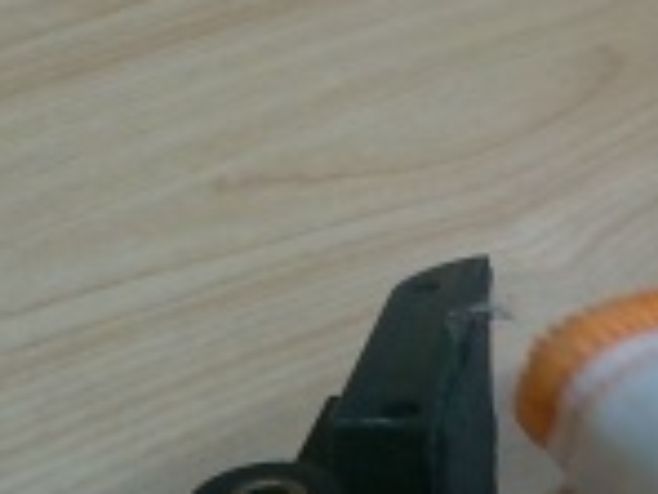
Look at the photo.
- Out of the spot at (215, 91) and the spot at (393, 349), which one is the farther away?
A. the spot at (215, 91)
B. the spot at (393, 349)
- A.
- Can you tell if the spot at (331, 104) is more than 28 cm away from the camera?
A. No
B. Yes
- A.
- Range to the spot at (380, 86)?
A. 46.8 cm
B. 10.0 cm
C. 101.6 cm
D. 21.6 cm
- D.
